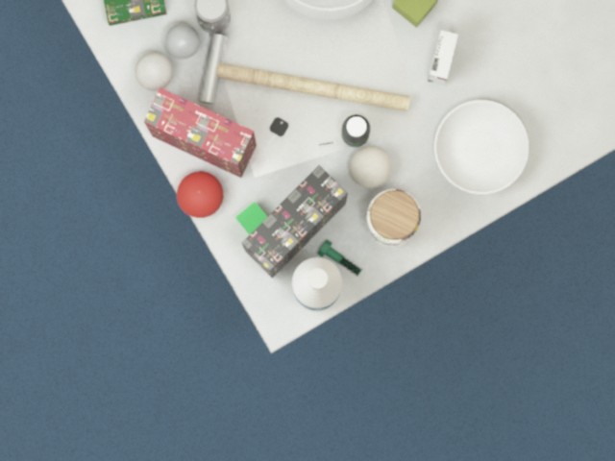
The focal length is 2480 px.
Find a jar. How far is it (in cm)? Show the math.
Location: (393, 218)
Edge pixels: (393, 189), (393, 246)
Apparent size = 246 - 189 = 57 px
True size ≈ 8.9 cm
Depth = focal length × true size / apparent size = 2480 × 8.9 / 57 = 387.2 cm
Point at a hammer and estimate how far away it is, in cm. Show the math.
Location: (285, 82)
Edge pixels: (204, 67), (407, 105)
Apparent size = √((407 - 204)² + (105 - 67)²) = 207 px
True size ≈ 33.0 cm
Depth = focal length × true size / apparent size = 2480 × 33.0 / 207 = 395.4 cm
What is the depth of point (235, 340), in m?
4.66
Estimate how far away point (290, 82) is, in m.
3.96
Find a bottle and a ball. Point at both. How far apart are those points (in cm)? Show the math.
Bottle: pixel (356, 131), depth ≈ 387.8 cm
Ball: pixel (154, 71), depth ≈ 392.5 cm
Offset in the image plane ≈ 33.3 cm
Depth offset = 392.5 - 387.8 = 4.7 cm
Total distance = √(offset in the image plane² + depth offset²) = √(33.3² + 4.7²) = 33.6 cm
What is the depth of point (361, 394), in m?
4.65
